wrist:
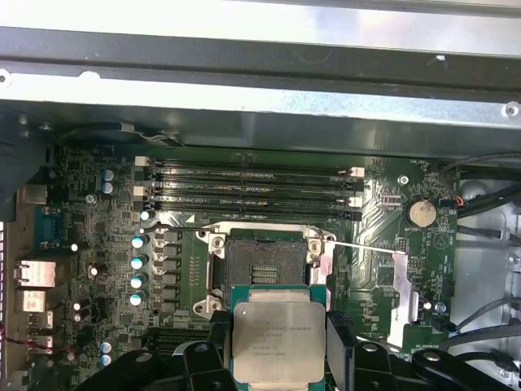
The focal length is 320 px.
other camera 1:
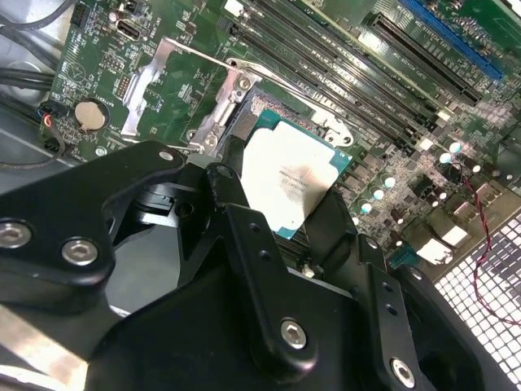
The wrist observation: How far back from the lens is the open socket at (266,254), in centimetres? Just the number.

23.6

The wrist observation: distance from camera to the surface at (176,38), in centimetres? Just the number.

8.5

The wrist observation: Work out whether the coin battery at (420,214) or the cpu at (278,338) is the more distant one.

coin battery

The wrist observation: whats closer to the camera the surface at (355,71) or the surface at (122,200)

surface at (355,71)

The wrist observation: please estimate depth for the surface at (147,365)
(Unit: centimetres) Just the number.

9.7

